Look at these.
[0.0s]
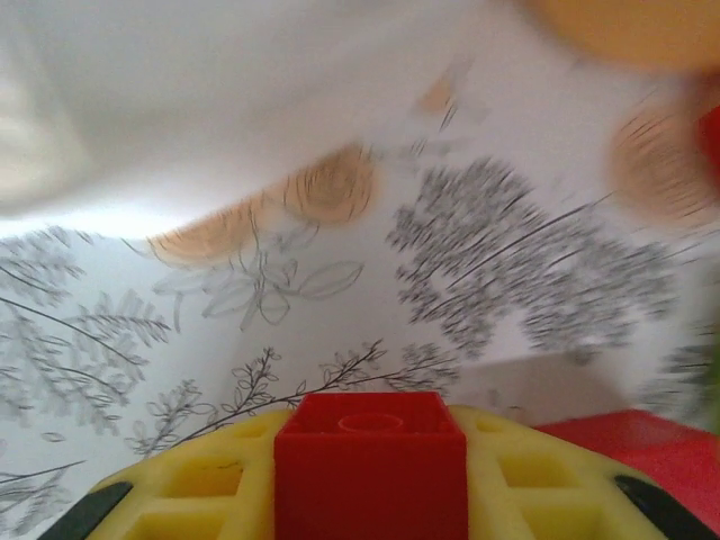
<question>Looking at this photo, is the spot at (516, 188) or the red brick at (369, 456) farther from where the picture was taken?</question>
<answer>the spot at (516, 188)</answer>
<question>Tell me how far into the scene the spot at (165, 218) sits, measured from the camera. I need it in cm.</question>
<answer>around 13.2 cm</answer>
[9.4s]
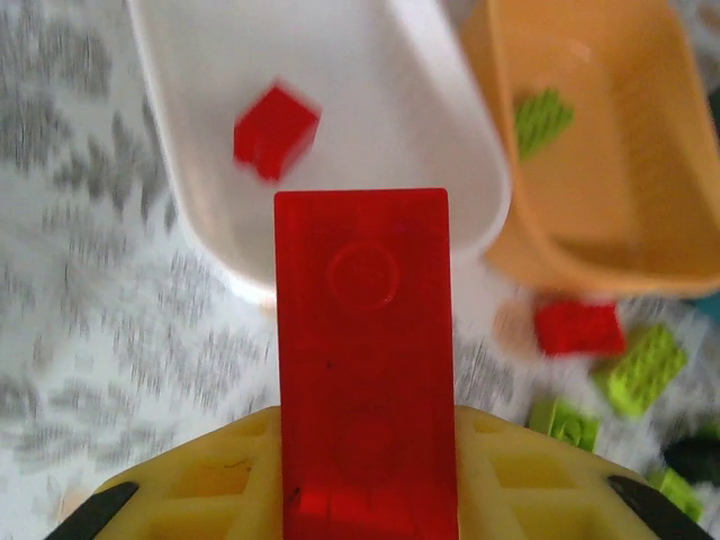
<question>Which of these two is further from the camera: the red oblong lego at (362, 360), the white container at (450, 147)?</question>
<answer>the white container</answer>
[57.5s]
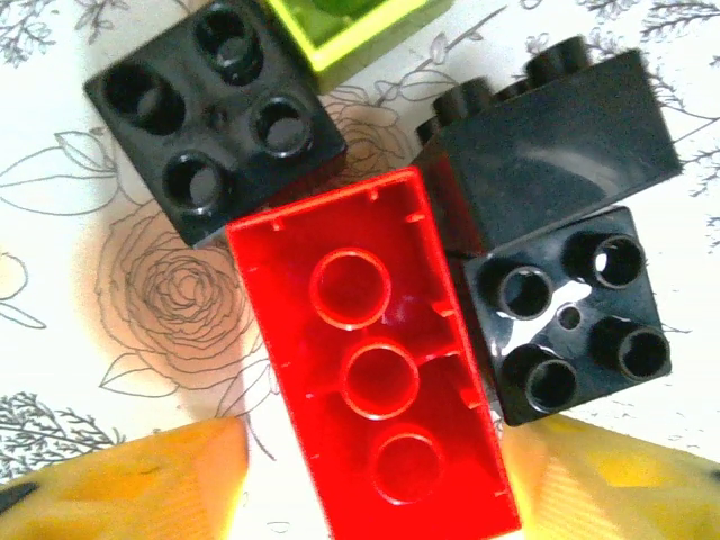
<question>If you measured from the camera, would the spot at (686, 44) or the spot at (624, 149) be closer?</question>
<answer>the spot at (624, 149)</answer>
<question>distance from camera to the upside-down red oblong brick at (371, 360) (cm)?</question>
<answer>around 7.3 cm</answer>
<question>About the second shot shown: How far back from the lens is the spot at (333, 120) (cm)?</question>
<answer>around 28.2 cm</answer>
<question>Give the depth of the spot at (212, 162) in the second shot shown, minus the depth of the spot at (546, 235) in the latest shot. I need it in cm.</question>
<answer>17.8 cm</answer>
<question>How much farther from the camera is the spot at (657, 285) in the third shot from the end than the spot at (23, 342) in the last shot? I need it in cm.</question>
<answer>4.1 cm</answer>
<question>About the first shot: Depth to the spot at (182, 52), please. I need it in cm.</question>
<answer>around 14.1 cm</answer>
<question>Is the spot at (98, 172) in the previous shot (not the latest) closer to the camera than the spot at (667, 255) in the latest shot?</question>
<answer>no</answer>
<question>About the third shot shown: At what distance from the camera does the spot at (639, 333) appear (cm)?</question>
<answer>around 7.2 cm</answer>
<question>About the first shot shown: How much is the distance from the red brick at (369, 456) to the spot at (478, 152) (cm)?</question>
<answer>around 10.1 cm</answer>
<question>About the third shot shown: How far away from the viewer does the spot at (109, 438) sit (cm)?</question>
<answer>around 9.2 cm</answer>
